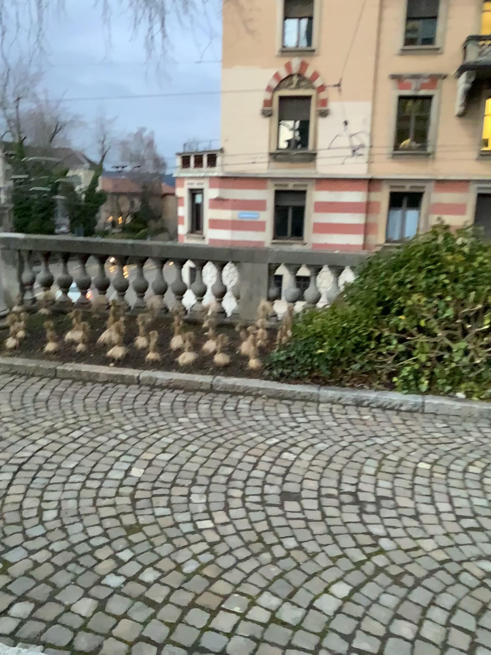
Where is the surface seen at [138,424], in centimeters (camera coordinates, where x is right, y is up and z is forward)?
(-78, -77, 397)

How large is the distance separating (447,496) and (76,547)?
2.04 meters

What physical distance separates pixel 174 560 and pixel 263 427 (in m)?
1.65

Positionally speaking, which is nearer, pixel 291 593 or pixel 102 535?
pixel 291 593

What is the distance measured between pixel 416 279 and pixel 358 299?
1.75 ft

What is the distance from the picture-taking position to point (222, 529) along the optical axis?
2.71 metres

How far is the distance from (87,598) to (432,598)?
1444 mm

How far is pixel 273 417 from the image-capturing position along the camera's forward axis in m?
4.21

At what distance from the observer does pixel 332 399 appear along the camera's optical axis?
15.2 feet

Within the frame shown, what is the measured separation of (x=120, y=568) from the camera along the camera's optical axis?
94.6 inches

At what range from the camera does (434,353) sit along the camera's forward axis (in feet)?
15.3

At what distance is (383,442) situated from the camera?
3.81 metres

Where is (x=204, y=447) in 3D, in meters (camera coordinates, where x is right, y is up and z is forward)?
(-0.27, -0.86, 3.66)

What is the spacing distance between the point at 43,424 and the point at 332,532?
2.25 meters

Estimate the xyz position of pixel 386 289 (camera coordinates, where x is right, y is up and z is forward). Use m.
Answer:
(1.26, 0.28, 4.80)

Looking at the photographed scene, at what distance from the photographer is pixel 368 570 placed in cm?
245

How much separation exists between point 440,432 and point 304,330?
147 centimetres

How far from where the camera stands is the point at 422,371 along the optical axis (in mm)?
4688

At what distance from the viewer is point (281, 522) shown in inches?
111
